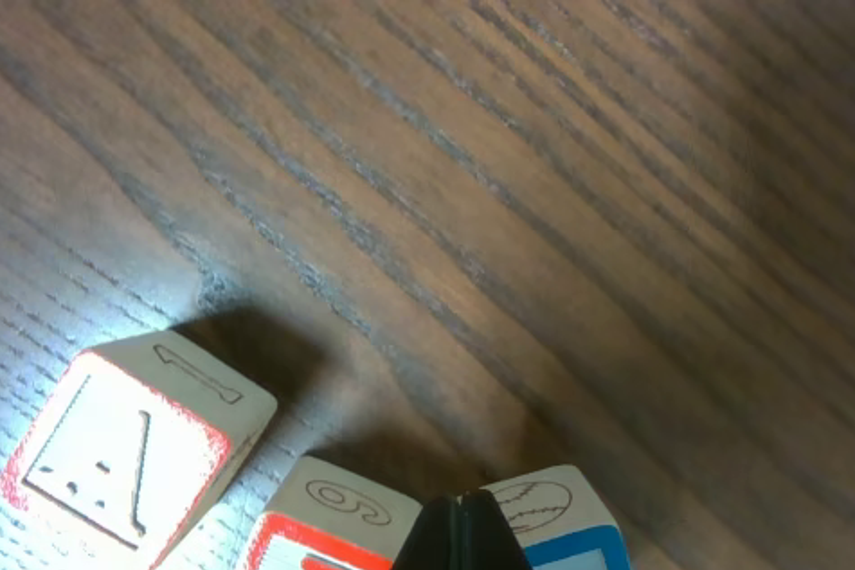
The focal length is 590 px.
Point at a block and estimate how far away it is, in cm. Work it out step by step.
Pixel: (130, 452)
Edge pixels: (76, 535), (199, 347)
Apparent size = sqrt((199 - 76)**2 + (535 - 347)**2) = 225 px
Physical size ~ 4.0 cm
Distance = focal length * physical size / apparent size = 590 * 4.0 / 225 = 10.5 cm
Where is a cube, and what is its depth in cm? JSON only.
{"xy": [562, 524], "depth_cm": 10.5}
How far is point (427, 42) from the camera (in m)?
0.121
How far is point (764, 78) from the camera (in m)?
0.124
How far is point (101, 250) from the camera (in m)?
0.122
